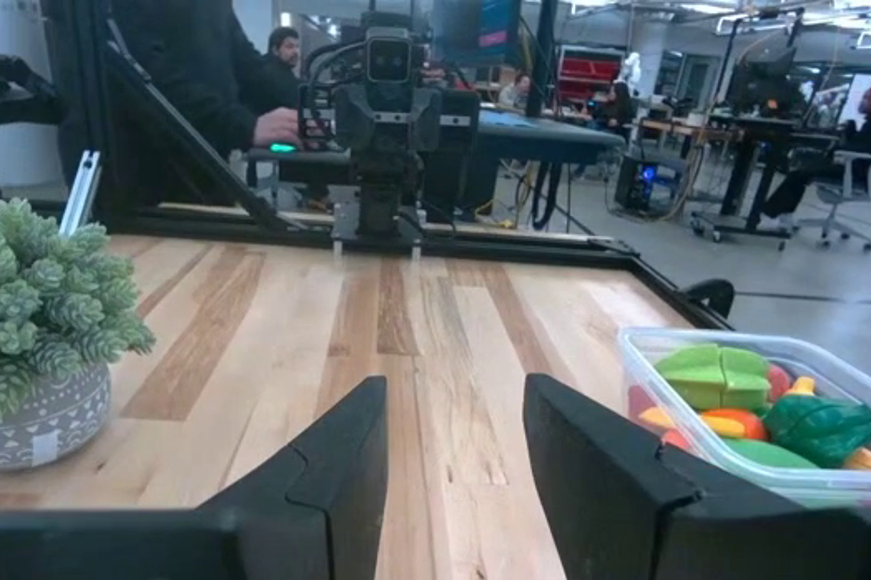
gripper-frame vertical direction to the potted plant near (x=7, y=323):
down
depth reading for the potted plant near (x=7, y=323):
26.4 centimeters
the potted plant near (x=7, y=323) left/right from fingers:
20.8 centimeters left
